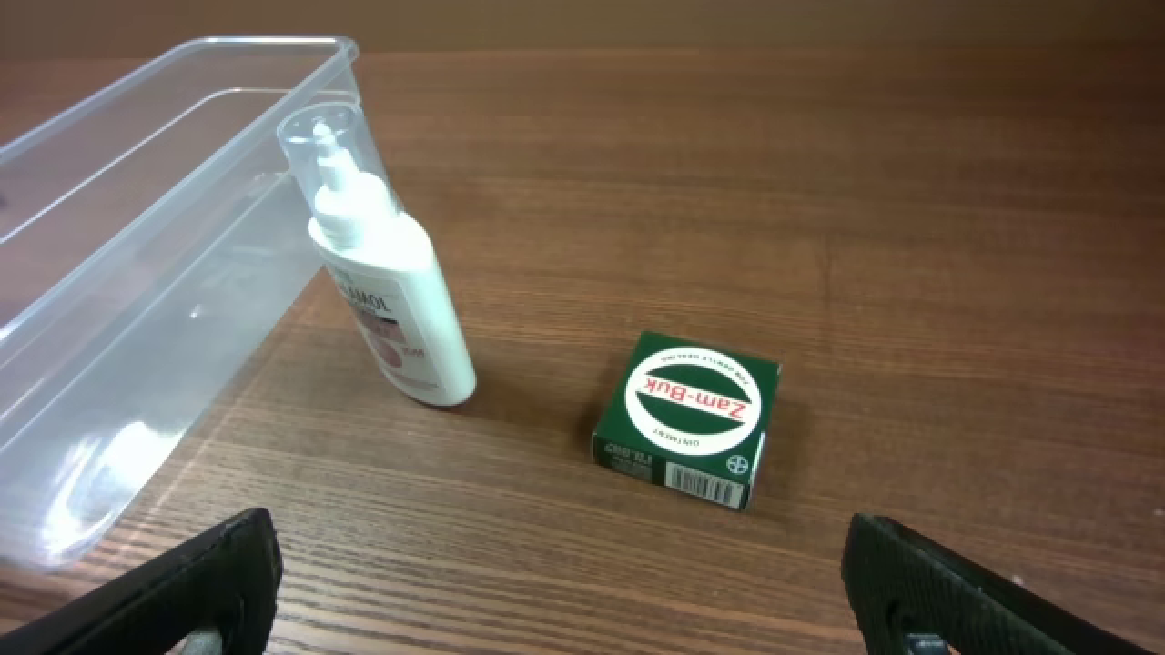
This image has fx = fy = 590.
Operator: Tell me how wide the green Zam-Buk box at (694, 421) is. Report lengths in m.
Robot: about 0.066 meters
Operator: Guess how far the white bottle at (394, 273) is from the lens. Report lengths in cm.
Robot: about 22.0 centimeters
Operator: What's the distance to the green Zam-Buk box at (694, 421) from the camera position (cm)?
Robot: about 24.2 centimeters
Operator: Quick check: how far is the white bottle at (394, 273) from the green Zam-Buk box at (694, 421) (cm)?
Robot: about 13.2 centimeters
